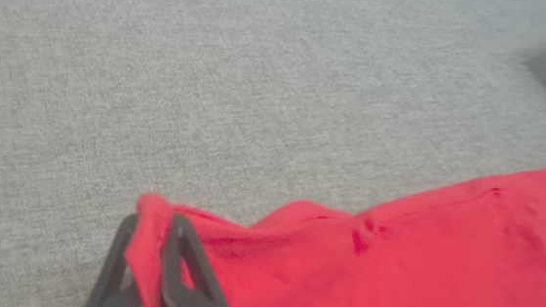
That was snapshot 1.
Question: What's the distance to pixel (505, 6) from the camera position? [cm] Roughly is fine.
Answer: 35 cm.

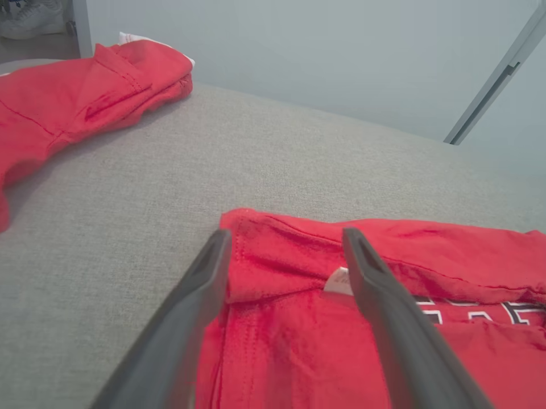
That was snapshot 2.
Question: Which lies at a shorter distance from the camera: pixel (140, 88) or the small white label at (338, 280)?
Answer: The small white label at (338, 280).

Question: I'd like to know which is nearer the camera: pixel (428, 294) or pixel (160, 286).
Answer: Pixel (160, 286).

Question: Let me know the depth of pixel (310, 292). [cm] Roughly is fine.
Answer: 17 cm.

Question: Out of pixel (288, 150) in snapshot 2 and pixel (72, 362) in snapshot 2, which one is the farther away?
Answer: Pixel (288, 150) in snapshot 2.

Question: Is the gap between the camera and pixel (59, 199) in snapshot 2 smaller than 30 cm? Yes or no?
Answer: Yes.

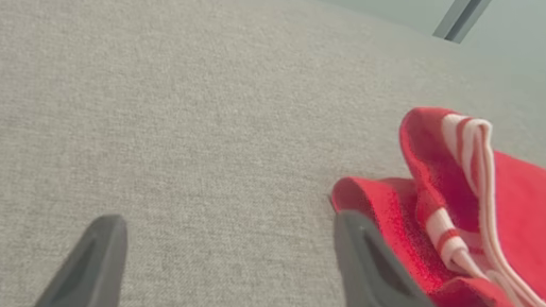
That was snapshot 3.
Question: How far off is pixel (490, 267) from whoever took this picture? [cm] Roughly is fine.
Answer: 20 cm.

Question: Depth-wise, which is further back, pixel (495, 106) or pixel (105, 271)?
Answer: Pixel (495, 106).

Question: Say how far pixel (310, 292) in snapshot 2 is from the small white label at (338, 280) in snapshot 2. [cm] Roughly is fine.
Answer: 2 cm.

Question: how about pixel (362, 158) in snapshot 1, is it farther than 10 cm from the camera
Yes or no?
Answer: Yes.

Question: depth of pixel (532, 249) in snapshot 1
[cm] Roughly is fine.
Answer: 19 cm.

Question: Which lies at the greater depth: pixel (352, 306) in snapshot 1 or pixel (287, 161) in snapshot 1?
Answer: Pixel (287, 161) in snapshot 1.

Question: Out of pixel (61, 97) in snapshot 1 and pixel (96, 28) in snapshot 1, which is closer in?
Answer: Pixel (61, 97) in snapshot 1.

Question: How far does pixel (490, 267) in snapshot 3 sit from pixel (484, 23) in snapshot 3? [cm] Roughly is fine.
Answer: 79 cm.

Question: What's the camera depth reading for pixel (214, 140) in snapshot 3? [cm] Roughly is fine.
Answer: 23 cm.

